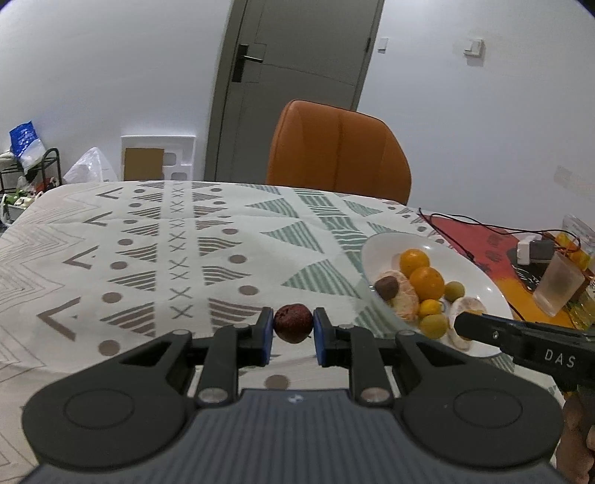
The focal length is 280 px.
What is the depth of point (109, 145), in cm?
126.4
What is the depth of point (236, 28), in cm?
111.6
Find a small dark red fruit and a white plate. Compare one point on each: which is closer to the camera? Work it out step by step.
Small dark red fruit: pixel (294, 321), depth ≈ 13.9 cm
White plate: pixel (379, 249), depth ≈ 31.1 cm
Compare the depths: 13.9 < 31.1
Answer: small dark red fruit
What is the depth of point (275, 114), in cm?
147.9
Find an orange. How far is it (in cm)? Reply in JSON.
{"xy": [426, 281], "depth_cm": 26.8}
